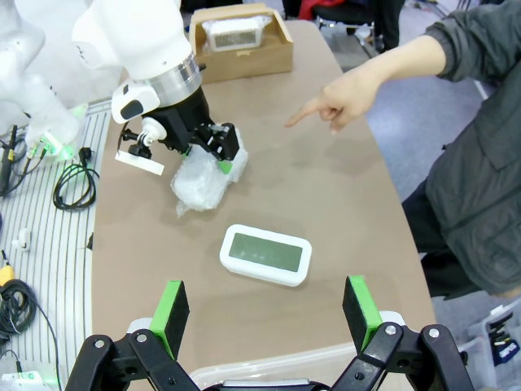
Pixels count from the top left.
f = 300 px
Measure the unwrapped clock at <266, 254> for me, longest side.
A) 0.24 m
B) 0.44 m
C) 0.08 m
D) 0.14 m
D) 0.14 m
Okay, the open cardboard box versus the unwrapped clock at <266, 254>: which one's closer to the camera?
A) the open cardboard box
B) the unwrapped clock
B) the unwrapped clock
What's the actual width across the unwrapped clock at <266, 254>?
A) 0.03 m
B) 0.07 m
B) 0.07 m
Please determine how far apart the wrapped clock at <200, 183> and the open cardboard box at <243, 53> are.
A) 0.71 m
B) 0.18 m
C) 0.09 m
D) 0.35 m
D) 0.35 m
